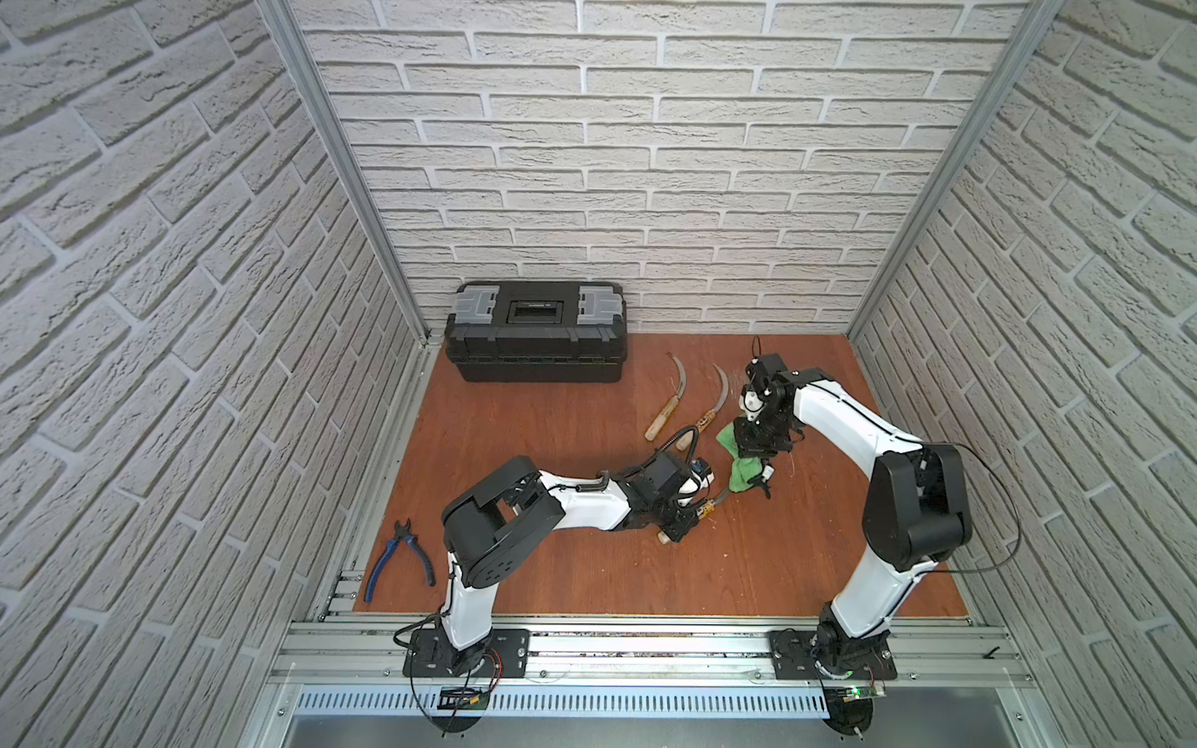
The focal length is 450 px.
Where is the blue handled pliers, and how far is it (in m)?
(400, 534), 0.872 m
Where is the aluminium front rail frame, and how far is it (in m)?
(590, 682), 0.741 m
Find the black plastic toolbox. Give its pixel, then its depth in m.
(496, 331), 0.997 m
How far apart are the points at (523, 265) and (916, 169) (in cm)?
87.9
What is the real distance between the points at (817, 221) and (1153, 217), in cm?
53.4
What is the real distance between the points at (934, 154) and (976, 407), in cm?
50.5
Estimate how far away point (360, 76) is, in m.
0.794
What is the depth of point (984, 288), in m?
0.827
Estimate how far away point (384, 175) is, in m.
0.930
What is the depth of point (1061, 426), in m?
0.680
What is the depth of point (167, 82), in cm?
54.3
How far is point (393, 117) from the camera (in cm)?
84.4
